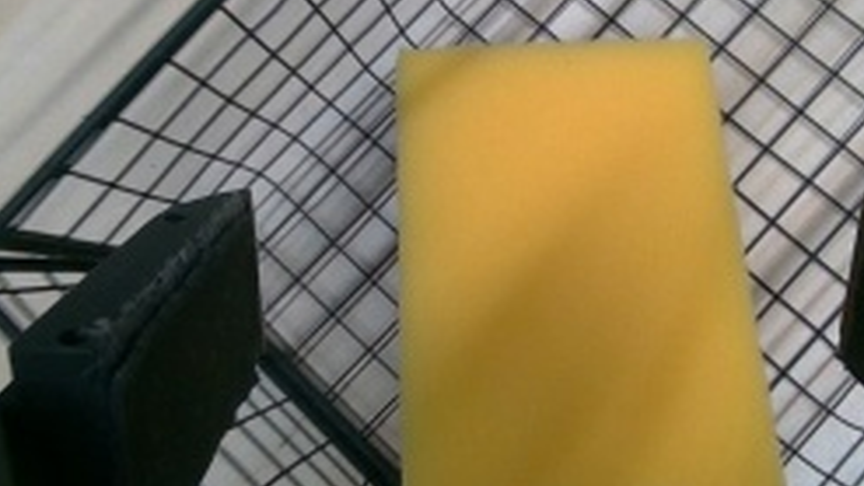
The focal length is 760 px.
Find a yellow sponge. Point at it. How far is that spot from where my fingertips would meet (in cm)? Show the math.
Where the fingertips would meet: pixel (551, 232), depth ≈ 11.4 cm
Yellow sponge: pixel (592, 459), depth ≈ 13.6 cm
Forward = object depth − fingertip depth = 13.6 − 11.4 = 2.2 cm
Right of the fingertips ≈ 0.9 cm
Down from the fingertips ≈ 4.2 cm
Distance = √(forward² + right² + down²) = √(2.2² + 0.9² + 4.2²) = 4.8 cm
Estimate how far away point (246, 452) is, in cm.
19.0
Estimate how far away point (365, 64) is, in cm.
19.2
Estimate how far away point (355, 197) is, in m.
0.20
